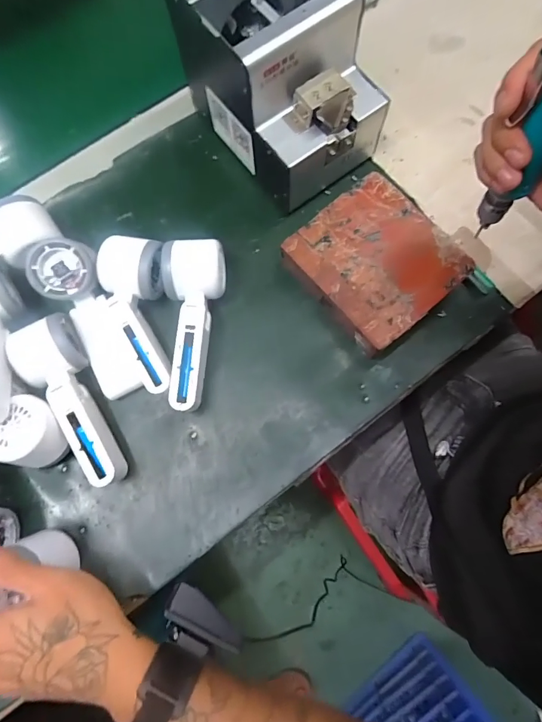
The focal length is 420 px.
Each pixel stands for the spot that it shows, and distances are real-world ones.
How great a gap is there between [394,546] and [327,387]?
10.12 inches

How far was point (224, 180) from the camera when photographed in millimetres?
480

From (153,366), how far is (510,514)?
316mm

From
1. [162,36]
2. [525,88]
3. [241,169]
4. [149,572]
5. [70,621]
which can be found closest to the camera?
[525,88]

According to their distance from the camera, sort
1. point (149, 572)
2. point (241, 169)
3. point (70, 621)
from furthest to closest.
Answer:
point (241, 169), point (149, 572), point (70, 621)

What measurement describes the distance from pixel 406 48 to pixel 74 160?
0.43 metres

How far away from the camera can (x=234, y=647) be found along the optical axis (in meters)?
0.33

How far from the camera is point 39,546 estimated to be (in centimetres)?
36.6

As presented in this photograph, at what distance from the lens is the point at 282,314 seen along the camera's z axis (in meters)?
0.43

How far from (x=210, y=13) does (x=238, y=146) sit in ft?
0.37

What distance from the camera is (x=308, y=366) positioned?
423 mm

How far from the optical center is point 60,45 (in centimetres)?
68.6

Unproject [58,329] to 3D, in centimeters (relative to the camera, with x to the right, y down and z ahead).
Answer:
(-20.0, -3.0, 39.5)

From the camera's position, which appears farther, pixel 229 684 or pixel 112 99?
pixel 112 99

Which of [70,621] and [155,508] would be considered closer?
[70,621]

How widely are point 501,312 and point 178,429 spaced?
346 millimetres

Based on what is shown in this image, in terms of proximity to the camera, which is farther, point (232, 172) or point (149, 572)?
point (232, 172)

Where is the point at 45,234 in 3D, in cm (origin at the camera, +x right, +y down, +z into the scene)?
(-22.2, -12.5, 41.2)

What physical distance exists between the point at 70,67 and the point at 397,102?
608mm

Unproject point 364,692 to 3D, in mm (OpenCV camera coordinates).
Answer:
(200, 704, 899)

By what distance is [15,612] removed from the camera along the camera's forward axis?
30.9 cm

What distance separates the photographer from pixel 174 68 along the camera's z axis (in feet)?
2.81

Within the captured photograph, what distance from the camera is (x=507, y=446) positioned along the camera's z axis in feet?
1.34
